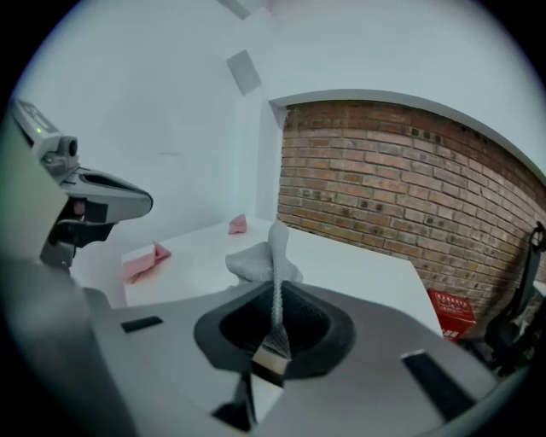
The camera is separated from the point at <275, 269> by 4.1 in.
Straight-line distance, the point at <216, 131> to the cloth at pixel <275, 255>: 27.2 in.
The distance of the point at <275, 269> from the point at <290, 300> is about 1.1 in.
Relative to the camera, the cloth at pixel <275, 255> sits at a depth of 4.4 in.
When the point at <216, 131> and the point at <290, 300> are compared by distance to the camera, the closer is the point at <290, 300>.
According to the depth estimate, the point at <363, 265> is 13.4 in from the camera.
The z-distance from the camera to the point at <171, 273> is 9.7 in.
